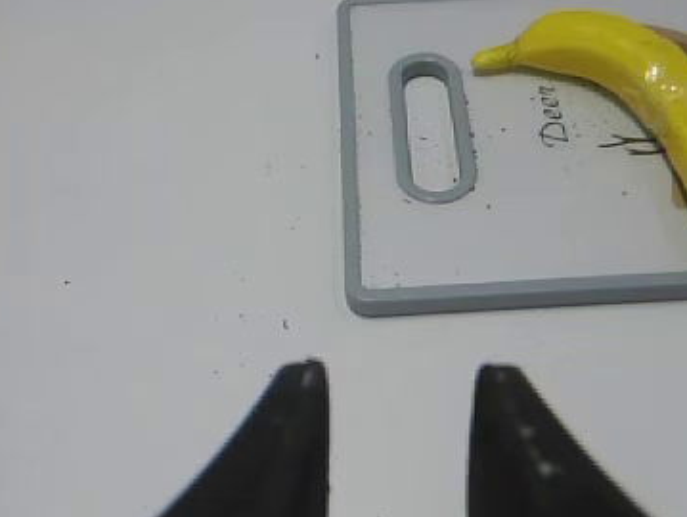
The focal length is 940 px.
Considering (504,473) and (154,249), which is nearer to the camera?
(504,473)

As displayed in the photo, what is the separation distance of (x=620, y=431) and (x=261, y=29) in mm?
302

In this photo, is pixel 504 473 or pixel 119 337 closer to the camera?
pixel 504 473

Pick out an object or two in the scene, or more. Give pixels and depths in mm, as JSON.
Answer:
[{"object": "table", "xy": [54, 138], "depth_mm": 490}]

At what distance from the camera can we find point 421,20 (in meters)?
0.528

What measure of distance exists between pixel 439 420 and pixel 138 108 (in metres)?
0.239

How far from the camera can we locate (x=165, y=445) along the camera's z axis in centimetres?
38.0

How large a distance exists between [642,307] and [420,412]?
4.28 inches

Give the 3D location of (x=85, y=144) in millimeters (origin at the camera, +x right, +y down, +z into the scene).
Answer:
(-132, -59, 486)

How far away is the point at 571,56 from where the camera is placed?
472 mm

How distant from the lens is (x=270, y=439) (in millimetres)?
98

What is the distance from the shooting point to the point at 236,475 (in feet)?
0.300

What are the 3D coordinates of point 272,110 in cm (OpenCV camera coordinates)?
(-3.8, -7.8, 49.4)

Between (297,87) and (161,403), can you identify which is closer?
(161,403)

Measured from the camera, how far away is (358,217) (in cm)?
43.9

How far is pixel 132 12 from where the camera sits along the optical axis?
1.813 feet

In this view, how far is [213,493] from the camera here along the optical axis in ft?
0.292

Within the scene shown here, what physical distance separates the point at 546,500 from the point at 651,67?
0.398 meters
